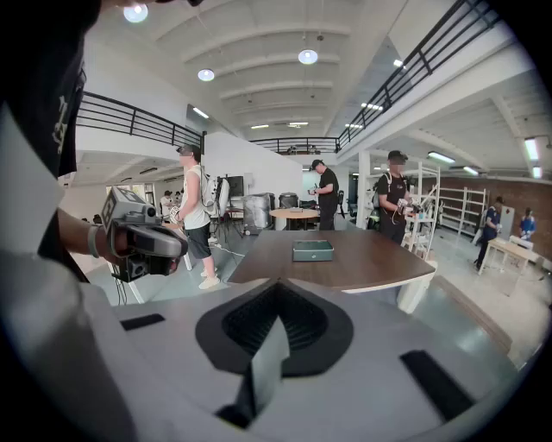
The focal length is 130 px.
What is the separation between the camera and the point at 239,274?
61.5cm

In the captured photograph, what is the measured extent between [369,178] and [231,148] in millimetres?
4739

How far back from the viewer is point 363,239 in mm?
988

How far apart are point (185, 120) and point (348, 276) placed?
6087 mm

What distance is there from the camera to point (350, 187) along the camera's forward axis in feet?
18.748

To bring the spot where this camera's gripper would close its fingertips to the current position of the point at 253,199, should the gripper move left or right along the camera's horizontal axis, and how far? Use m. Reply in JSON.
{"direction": "left", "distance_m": 0.618}

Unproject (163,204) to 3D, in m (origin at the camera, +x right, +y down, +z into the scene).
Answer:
(-4.028, -0.468, 3.695)

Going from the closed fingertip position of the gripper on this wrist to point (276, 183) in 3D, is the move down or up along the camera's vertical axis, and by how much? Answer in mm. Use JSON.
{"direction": "up", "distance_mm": 1224}

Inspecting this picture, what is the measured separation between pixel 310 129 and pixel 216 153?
14.598ft

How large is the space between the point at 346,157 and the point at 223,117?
5.405 metres

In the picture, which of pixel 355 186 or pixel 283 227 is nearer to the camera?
pixel 283 227

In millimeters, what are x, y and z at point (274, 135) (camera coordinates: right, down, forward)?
(-164, -3970, 5735)

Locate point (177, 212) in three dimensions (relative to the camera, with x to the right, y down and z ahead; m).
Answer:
(-1.058, -0.049, 1.167)

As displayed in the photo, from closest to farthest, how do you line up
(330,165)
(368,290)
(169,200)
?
(368,290) < (169,200) < (330,165)

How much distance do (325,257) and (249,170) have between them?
433.1 cm

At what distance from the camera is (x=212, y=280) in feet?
4.921

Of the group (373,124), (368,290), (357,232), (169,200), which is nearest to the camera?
(368,290)

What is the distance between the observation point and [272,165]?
433.5 centimetres

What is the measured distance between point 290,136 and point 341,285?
261.37 inches

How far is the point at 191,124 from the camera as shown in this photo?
13.055 feet

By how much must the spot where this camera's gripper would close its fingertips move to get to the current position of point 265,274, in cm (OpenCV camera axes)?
(-5.7, 23.3, 50.7)

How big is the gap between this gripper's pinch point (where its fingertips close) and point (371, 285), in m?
0.651

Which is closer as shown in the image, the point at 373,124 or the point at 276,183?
the point at 373,124

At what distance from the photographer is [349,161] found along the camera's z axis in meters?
4.521

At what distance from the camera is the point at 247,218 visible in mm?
3381

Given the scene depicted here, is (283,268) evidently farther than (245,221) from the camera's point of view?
No

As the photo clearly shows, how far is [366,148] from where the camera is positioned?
289.6 centimetres
